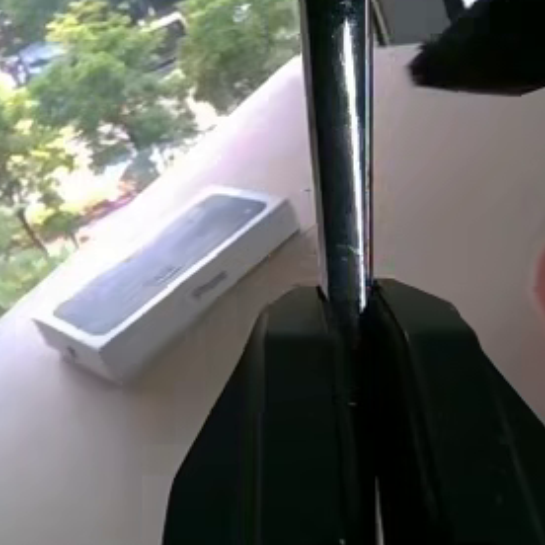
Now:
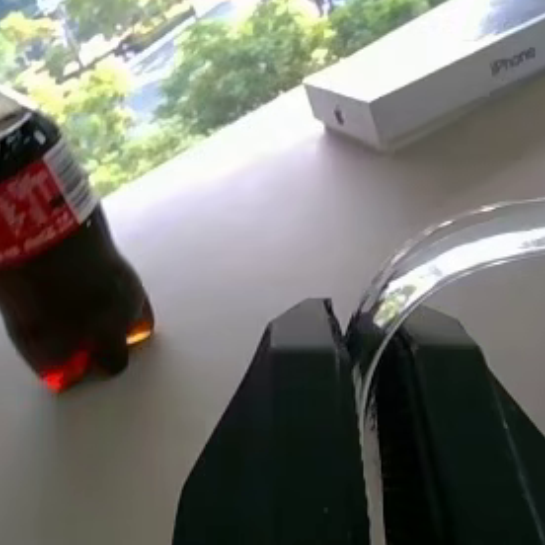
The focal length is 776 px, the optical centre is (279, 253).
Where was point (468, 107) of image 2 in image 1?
[180, 323]
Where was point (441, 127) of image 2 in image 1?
[160, 348]
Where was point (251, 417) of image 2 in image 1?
on the gripper
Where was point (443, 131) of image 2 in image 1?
[163, 353]
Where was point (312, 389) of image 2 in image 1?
on the gripper
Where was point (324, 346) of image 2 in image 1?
on the gripper
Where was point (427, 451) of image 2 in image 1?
on the gripper
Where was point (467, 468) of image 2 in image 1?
on the gripper
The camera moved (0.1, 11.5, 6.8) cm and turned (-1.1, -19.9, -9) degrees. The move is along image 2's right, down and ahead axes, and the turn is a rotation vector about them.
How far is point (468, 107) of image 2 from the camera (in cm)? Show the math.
In image 1: (180, 323)
Lens distortion: small
With the camera's turn undone = (180, 323) rotated by (1.1, 19.9, 9) degrees = (443, 314)
Shift in y = 314 - 107 = 207 px
Pixels from centre = 314 - 253 = 61 px
Depth = (focal length * move down - pixels from centre * move ahead) / shift = (776 * 11.5 - 61 * 6.8) / 207 = (8924 - 414.8) / 207 = 8509.2 / 207 = 41.1 cm
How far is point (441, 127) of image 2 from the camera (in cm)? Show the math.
In image 1: (160, 348)
Lens distortion: small
With the camera's turn undone = (160, 348) rotated by (1.1, 19.9, 9) degrees = (419, 335)
Shift in y = 335 - 127 = 208 px
Pixels from centre = 335 - 253 = 82 px
Depth = (focal length * move down - pixels from centre * move ahead) / shift = (776 * 11.5 - 82 * 6.8) / 208 = (8924 - 557.6) / 208 = 8366.4 / 208 = 40.2 cm
